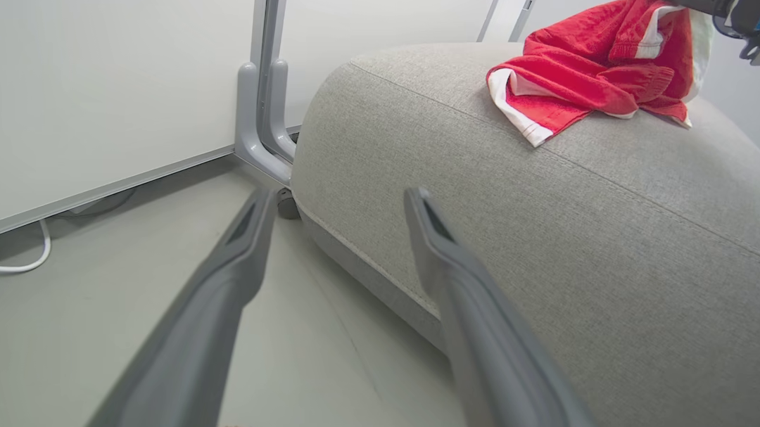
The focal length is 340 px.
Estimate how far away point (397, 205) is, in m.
0.381
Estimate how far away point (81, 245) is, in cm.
50.1
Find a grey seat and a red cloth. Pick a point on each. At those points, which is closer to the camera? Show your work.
Grey seat: at (627, 223), depth ≈ 26.2 cm
Red cloth: at (614, 61), depth ≈ 34.6 cm
Compare the depths: 26.2 < 34.6
Closer to the camera: grey seat
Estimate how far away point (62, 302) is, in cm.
42.7
